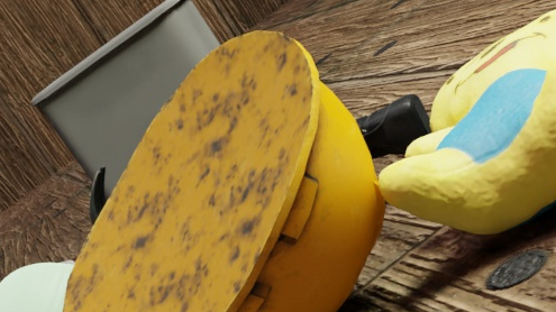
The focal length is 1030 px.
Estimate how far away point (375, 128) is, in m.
0.85
